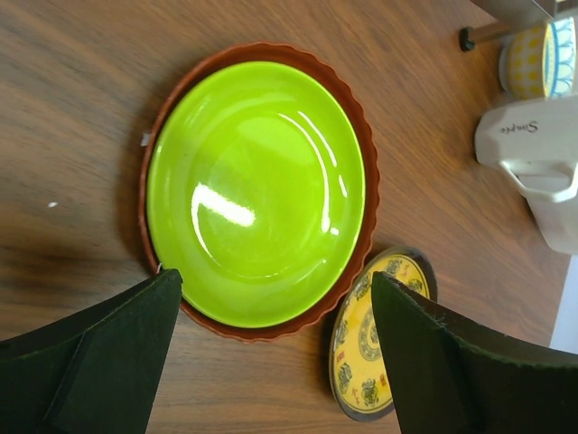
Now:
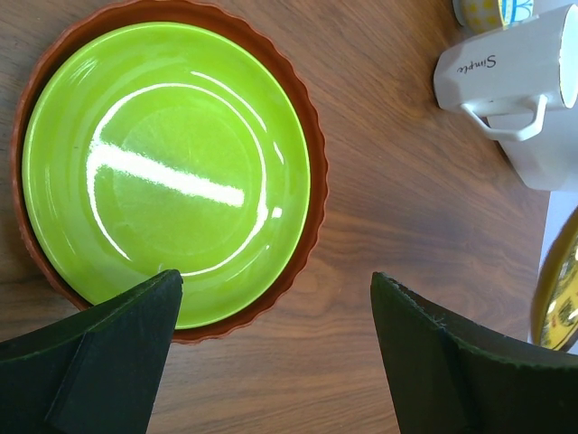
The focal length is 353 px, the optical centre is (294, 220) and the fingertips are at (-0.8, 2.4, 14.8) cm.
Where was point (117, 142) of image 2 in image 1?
[217, 157]
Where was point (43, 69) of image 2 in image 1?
[180, 90]
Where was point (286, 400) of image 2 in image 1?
[309, 416]
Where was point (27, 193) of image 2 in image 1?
[150, 188]
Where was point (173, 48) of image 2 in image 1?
[274, 84]
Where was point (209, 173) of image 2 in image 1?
[281, 191]
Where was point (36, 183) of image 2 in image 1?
[158, 181]
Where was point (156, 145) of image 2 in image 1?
[244, 163]
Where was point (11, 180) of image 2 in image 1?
[140, 175]
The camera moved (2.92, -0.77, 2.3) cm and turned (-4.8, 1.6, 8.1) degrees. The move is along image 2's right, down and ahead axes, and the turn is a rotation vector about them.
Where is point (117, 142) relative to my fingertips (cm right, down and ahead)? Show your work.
Same point in image 1: (217, 157)
Lens distortion: small
Corrected for the turn = (217, 157) rotated by (4.8, -1.6, -8.1) degrees = (195, 138)
Shift in x = 195 - 117 = 78 px
Pixels from centre = 195 - 294 = -99 px
Depth = (focal length × move right - pixels from centre × move ahead) / shift = (353 × 2.92 - (-99) × 2.3) / 78 = (1030.76 - (-227.7)) / 78 = 1258.46 / 78 = 16.1 cm
Right of the camera = (x - centre x) × depth / focal length = (117 - 294) × 16.1 / 353 = -8.1 cm
Down from the camera = (y - centre y) × depth / focal length = (142 - 220) × 16.1 / 353 = -3.6 cm
Offset = (right, down, depth) - fingertips = (-8.1, -3.6, 16.1) - (-0.8, 2.4, 14.8) = (-7.3, -6.0, 1.3) cm
Between the fingers? no
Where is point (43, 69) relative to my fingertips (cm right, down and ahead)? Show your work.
Same point in image 1: (180, 90)
Lens distortion: small
Corrected for the turn = (180, 90) rotated by (4.8, -1.6, -8.1) degrees = (145, 73)
Shift in x = 145 - 43 = 102 px
Pixels from centre = 145 - 294 = -149 px
Depth = (focal length × move right - pixels from centre × move ahead) / shift = (353 × 2.92 - (-149) × 2.3) / 102 = (1030.76 - (-342.7)) / 102 = 1373.46 / 102 = 13.5 cm
Right of the camera ≈ -9.8 cm
Down from the camera ≈ -5.8 cm
Offset = (right, down, depth) - fingertips = (-9.8, -5.8, 13.5) - (-0.8, 2.4, 14.8) = (-9.0, -8.2, -1.3) cm
Between the fingers? no
